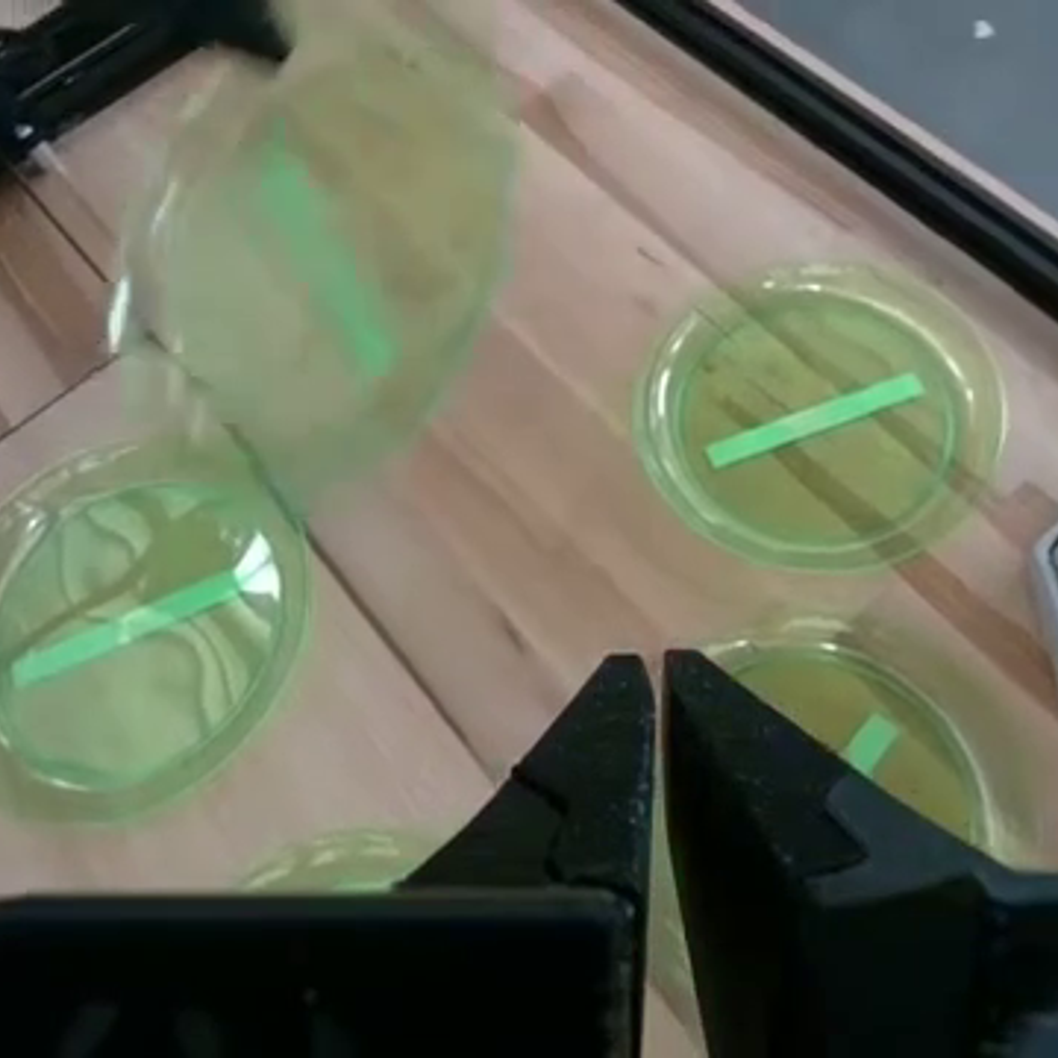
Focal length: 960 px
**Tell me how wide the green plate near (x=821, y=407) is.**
16 centimeters

